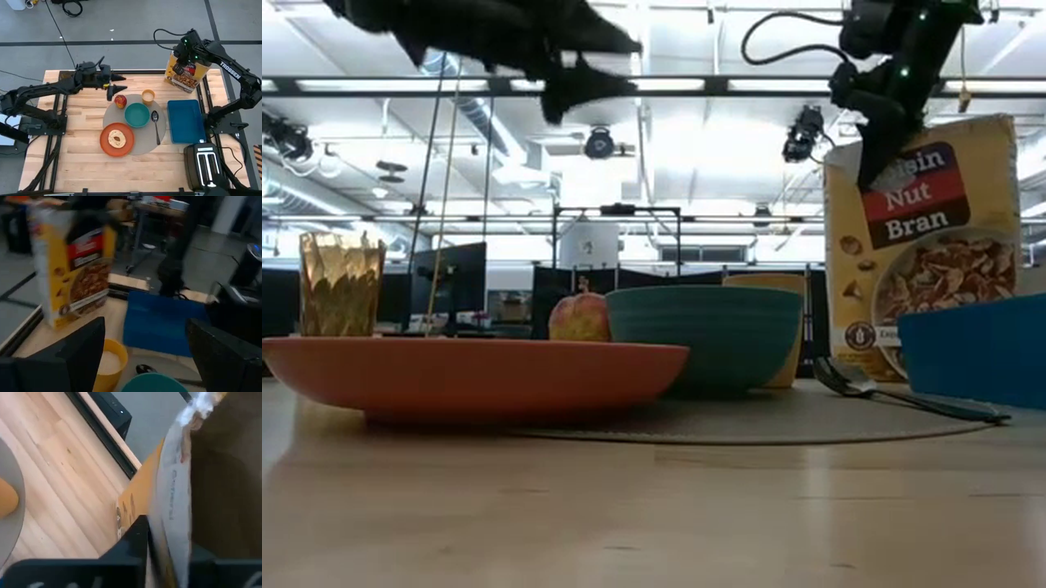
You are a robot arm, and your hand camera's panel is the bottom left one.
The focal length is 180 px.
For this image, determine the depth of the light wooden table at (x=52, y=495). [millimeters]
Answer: Around 342 mm
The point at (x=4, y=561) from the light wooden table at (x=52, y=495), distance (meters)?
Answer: Around 0.138 m
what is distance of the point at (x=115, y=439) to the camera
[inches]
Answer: Around 14.7 in
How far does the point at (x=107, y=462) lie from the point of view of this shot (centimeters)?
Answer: Around 37.4 cm
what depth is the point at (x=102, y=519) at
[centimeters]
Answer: Around 35.1 cm
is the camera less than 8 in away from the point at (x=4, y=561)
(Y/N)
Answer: N
